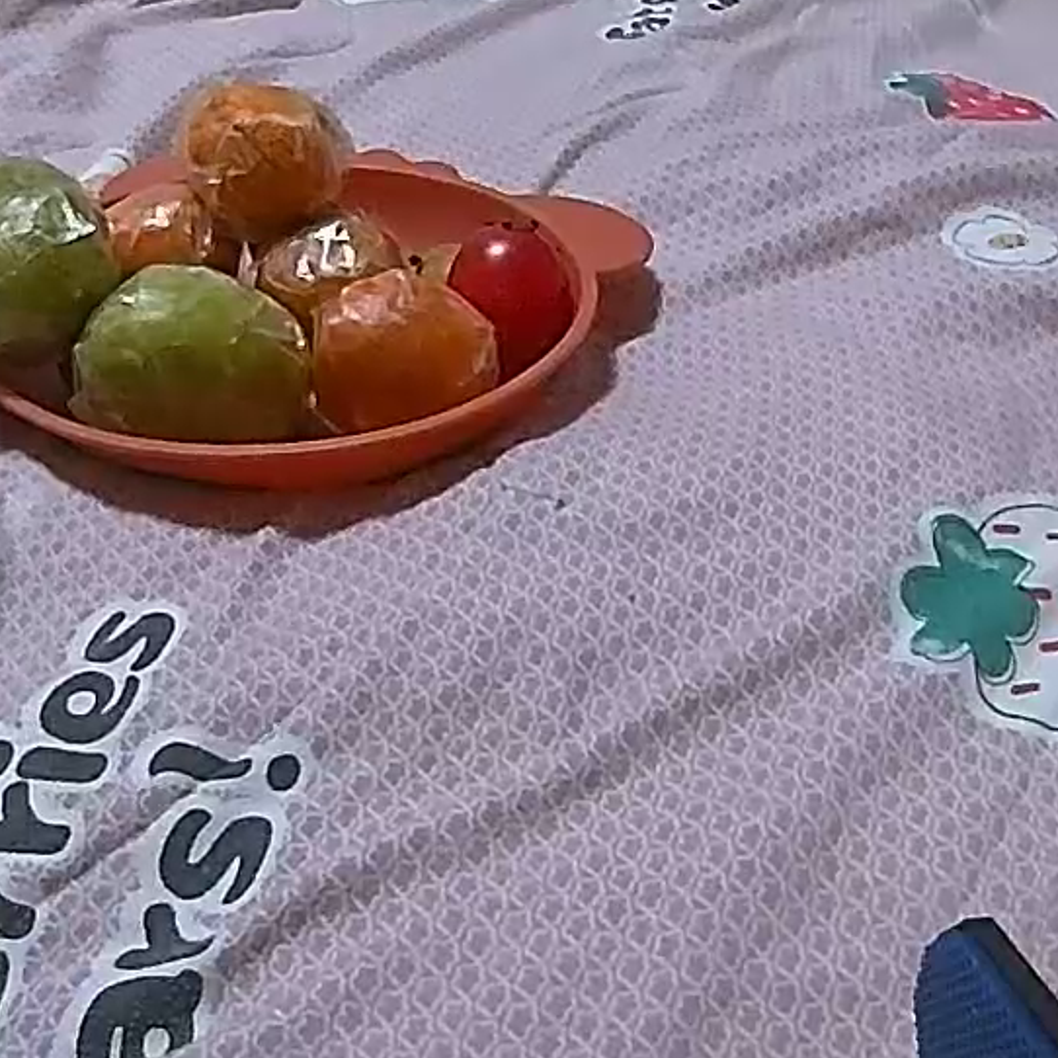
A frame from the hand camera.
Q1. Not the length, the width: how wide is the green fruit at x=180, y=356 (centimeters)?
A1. 4.8 centimeters

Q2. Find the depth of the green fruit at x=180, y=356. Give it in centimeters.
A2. 23.6 centimeters

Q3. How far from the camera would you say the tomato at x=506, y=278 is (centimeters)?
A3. 25.9 centimeters

